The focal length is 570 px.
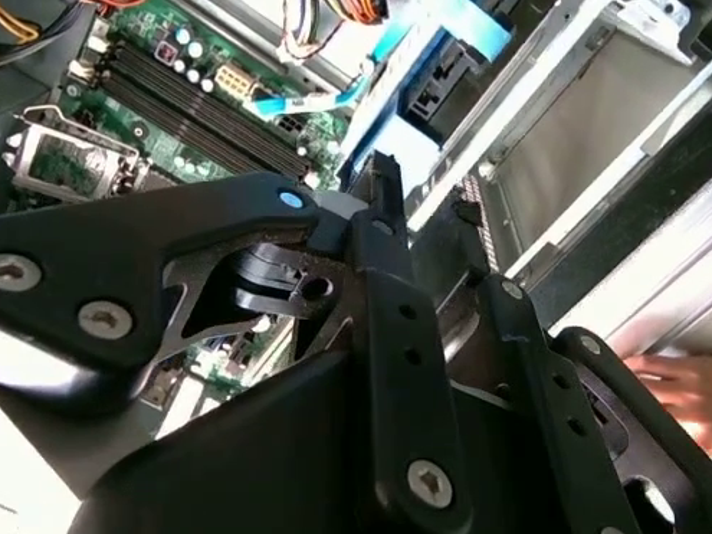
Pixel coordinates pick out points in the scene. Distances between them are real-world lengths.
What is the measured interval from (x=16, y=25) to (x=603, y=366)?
1.057 feet

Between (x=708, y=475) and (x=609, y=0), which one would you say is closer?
(x=708, y=475)

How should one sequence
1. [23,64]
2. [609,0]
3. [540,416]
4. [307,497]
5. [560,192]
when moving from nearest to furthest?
[307,497], [540,416], [609,0], [560,192], [23,64]

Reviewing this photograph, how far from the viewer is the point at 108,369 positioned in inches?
2.61

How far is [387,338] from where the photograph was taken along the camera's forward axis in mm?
83

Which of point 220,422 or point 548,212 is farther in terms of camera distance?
point 548,212

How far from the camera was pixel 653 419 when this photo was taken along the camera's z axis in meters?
0.10

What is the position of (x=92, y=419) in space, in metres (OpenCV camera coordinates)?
(-0.031, 0.018, 0.069)

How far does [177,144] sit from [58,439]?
1.061ft

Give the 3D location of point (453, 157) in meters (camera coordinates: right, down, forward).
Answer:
(0.037, -0.041, 0.213)

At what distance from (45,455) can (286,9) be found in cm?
28.6

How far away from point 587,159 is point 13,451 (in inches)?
9.86

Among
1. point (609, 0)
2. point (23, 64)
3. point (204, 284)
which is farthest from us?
point (23, 64)

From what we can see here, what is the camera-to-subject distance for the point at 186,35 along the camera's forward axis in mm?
319

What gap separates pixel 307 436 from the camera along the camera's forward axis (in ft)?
0.23

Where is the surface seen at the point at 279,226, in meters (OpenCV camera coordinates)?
(-0.014, -0.007, 0.105)

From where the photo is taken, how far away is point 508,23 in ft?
0.60

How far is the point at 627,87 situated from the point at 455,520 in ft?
0.80

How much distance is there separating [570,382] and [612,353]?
0.03 metres

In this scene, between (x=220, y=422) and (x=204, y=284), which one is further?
(x=204, y=284)

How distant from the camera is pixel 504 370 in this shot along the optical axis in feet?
0.33

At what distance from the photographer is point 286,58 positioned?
12.96 inches

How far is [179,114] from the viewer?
34.6 cm
